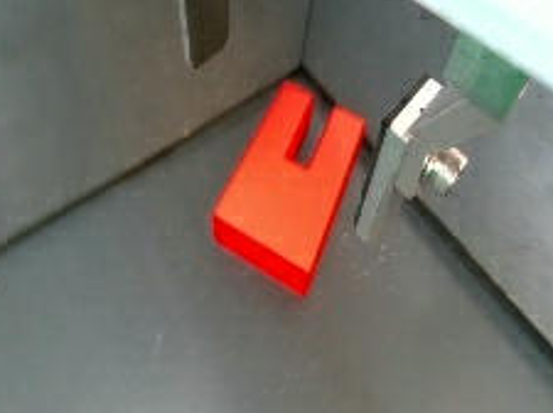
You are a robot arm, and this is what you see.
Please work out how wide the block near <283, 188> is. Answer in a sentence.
The width of the block near <283, 188> is 63 millimeters.
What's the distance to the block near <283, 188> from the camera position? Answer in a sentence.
From the lens, the block near <283, 188> is about 236 millimeters away.
